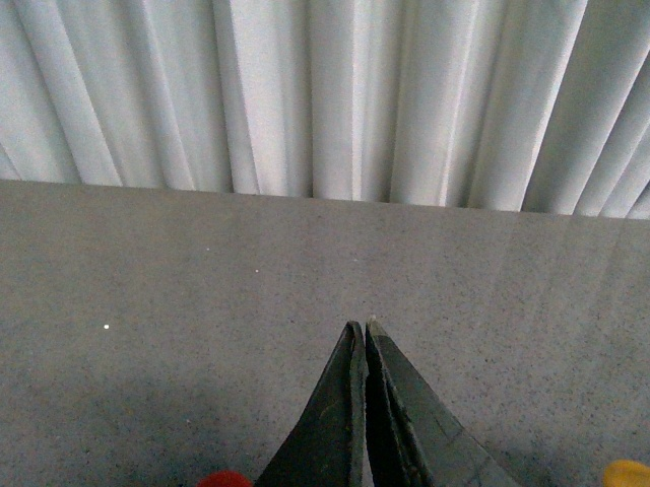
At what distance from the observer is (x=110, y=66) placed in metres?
0.60

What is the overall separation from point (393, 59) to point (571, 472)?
0.51 meters

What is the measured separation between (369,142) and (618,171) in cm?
36.5

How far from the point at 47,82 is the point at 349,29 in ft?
1.50

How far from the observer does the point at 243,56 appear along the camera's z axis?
1.759 feet

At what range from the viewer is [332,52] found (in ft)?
1.76

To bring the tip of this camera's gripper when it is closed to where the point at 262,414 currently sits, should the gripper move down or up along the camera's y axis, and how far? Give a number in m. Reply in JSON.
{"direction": "down", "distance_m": 0.118}

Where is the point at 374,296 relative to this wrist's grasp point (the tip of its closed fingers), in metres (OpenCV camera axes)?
(0.049, 0.034, 0.371)

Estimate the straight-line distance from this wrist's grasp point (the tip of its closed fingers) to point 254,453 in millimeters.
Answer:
258

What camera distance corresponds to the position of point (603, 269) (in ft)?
1.72

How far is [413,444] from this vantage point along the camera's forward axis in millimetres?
62

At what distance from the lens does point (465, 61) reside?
52.8cm

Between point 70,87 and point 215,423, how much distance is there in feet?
1.79

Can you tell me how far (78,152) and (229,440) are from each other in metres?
0.57

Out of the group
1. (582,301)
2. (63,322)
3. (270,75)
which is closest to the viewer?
(63,322)

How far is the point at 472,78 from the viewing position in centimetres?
56.1

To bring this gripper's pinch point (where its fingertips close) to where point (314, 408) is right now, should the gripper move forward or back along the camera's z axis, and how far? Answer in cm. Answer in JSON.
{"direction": "back", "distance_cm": 3.2}

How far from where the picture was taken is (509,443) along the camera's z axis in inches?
12.58

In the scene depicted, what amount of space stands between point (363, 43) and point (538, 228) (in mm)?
375

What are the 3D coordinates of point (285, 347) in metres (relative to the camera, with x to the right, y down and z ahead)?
(-0.039, 0.098, 0.405)

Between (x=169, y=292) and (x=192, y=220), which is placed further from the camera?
(x=192, y=220)

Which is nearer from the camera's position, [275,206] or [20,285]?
[20,285]

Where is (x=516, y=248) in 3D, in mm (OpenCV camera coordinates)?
(270, -2, 568)

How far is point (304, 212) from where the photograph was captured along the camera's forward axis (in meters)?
0.65

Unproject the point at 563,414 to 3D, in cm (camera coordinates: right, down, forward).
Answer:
(20.3, 14.1, 34.2)

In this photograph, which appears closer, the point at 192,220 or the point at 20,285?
the point at 20,285

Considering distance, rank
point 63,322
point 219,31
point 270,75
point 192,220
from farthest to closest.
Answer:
point 192,220, point 270,75, point 219,31, point 63,322
